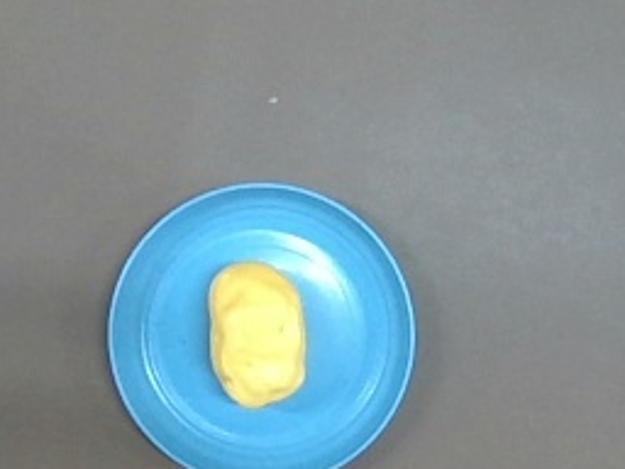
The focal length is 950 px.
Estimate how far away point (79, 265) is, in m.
0.630
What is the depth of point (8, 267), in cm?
63.1
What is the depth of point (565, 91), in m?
0.616
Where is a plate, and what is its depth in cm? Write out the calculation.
Location: (347, 399)
Endpoints: (108, 335), (416, 335)
Span in the image = 416 - 108 = 308 px
Physical span ≈ 20.0 cm
Depth = focal length · physical span / span in the image = 950 · 20.0 / 308 = 61.7 cm
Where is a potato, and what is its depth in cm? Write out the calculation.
Location: (257, 335)
Endpoints: (254, 259), (261, 406)
Span in the image = √((261 - 254)² + (406 - 259)²) = 147 px
Physical span ≈ 9.3 cm
Depth = focal length · physical span / span in the image = 950 · 9.3 / 147 = 60.1 cm
